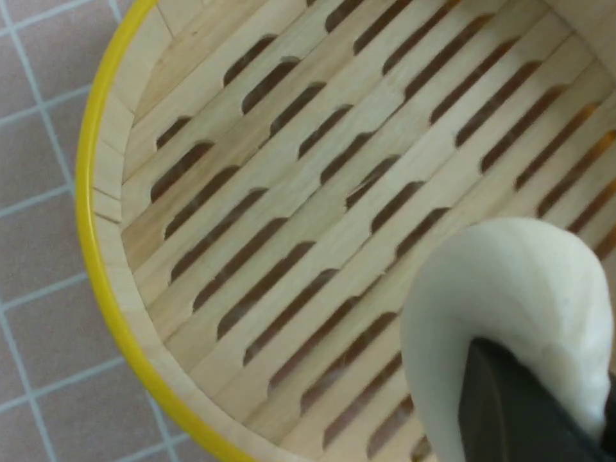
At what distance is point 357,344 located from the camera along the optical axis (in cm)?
22.1

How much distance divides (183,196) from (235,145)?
0.093 feet

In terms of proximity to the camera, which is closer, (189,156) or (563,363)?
(563,363)

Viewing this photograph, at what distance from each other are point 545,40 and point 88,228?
18.8 cm

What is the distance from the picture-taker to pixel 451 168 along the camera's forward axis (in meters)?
0.230

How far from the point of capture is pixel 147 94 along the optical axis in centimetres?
22.8

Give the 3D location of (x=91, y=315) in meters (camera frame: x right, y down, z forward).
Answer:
(-0.093, 0.036, 0.247)

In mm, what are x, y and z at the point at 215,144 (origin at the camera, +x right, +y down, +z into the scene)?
(-37, -34, 229)

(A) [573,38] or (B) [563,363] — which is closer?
(B) [563,363]

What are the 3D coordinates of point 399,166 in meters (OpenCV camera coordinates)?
(0.036, -0.025, 0.229)

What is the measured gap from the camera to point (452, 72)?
23.7 centimetres

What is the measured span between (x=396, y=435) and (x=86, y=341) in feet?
0.440

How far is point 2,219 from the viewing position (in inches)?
9.93

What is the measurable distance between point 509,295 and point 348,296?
127 mm

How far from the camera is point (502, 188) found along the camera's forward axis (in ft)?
0.748

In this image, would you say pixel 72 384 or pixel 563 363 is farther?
pixel 72 384

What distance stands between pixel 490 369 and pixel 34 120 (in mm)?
232

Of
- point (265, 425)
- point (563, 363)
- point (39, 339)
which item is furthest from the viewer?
point (39, 339)

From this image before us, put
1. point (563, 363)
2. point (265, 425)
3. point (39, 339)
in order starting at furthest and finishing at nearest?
point (39, 339)
point (265, 425)
point (563, 363)

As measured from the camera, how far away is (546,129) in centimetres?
23.2

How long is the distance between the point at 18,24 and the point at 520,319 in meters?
0.262

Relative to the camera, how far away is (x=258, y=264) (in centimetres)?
22.3

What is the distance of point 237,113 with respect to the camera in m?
0.231
